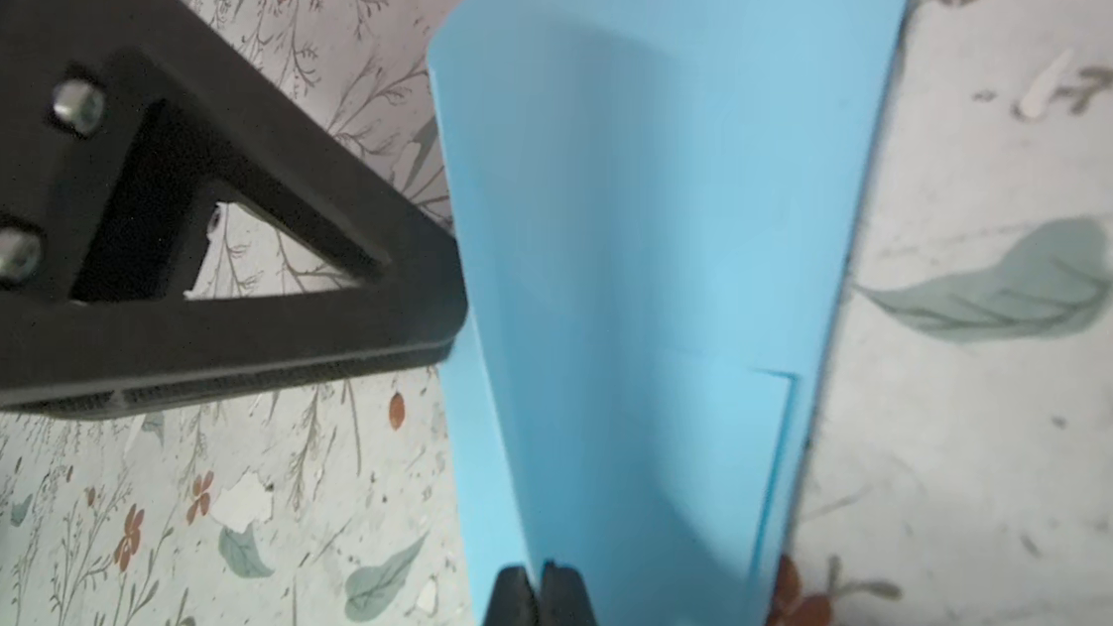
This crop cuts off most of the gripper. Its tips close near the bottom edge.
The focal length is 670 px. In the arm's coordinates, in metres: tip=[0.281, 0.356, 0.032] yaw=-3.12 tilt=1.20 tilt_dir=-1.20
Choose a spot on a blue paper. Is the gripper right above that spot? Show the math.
Blue paper: at (663, 59)
Going straight down, the gripper lands at: (597, 615)
Error right in the picture ≈ 0.028 m
Error up in the picture ≈ 0.090 m
Picture right, in the arm's axes = (cos(yaw), sin(yaw)) = (cos(-3.12), sin(-3.12)) = (-1.000, -0.022)
Picture up, in the arm's axes = (-sin(yaw), cos(yaw)) = (0.022, -1.000)
Move = error right × picture right + error up × picture up = 0.028 × (-1.000, -0.022) + 0.090 × (0.022, -1.000) = (-0.026, -0.091) m
New position = tip + move = (0.281, 0.356) + (-0.026, -0.091) = (0.255, 0.265) m
Distance to move = √((-0.026)² + (-0.091)²) = 0.095 m
Lined up (within 0.02 m)? 0.095 ≥ 0.02, so no
